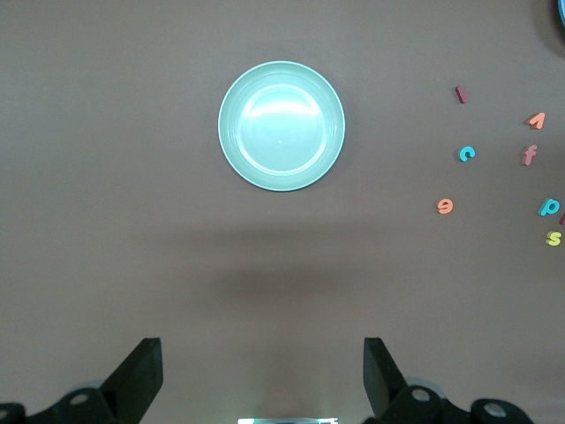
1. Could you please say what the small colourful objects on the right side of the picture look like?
Small letter-shaped pieces.
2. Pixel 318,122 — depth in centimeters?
Pixel 318,122 sits about 54.5 centimetres away.
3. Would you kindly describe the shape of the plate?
The plate is round.
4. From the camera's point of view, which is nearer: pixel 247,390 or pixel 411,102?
Pixel 411,102 is nearer.
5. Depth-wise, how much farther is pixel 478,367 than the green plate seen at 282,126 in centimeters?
9.1 centimetres farther.
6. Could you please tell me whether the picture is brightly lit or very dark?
Fairly evenly lit, not very dark.
